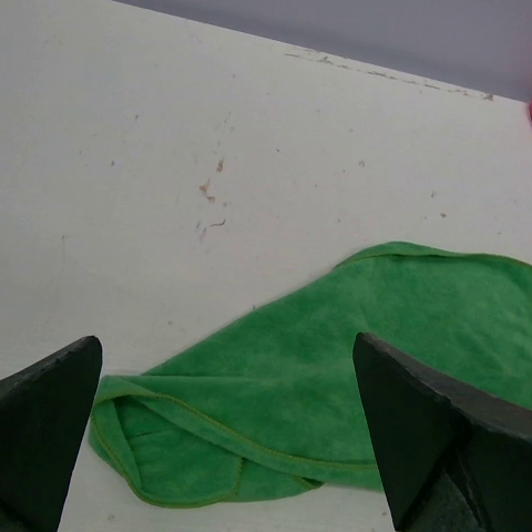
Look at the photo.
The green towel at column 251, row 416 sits 21.3 cm from the gripper's fingertips.
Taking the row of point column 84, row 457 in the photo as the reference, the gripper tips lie above it.
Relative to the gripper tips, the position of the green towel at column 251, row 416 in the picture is lower.
